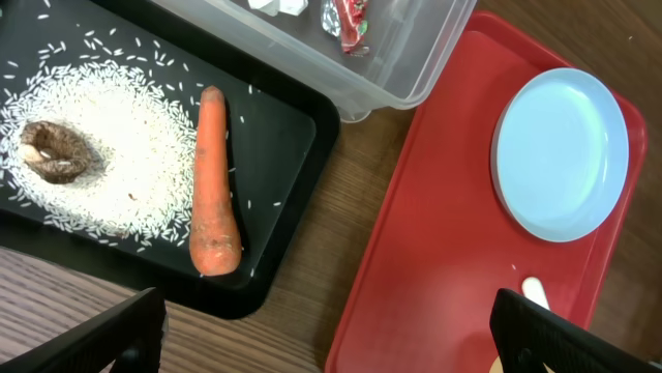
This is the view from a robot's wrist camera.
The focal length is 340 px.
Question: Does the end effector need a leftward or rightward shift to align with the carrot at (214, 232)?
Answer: left

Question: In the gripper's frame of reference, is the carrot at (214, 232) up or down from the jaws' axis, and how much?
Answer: 2.6 in down

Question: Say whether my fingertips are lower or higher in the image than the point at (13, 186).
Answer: Lower

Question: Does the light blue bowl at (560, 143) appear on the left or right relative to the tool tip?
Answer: right

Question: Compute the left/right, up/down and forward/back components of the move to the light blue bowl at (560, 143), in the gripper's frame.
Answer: 10.2 in to the right, 1.9 in down and 11.4 in forward

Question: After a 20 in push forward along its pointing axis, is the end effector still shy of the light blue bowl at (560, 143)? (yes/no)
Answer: No

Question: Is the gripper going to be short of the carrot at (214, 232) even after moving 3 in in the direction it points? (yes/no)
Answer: Yes

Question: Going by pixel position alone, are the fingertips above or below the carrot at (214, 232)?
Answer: Below

